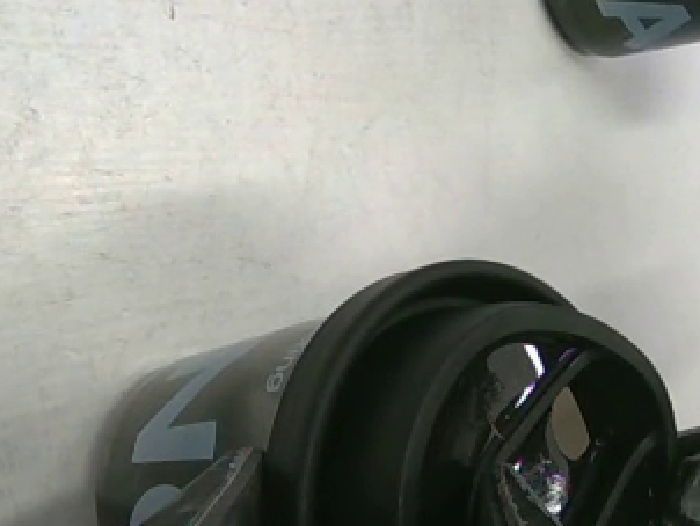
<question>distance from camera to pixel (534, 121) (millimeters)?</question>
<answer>Roughly 354 mm.</answer>
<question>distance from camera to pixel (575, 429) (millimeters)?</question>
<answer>Roughly 160 mm.</answer>
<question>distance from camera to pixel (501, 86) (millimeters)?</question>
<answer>Roughly 341 mm.</answer>
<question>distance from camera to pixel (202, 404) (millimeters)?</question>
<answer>Roughly 176 mm.</answer>
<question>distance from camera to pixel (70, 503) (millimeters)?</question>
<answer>Roughly 205 mm.</answer>
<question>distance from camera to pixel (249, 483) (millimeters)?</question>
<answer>Roughly 127 mm.</answer>
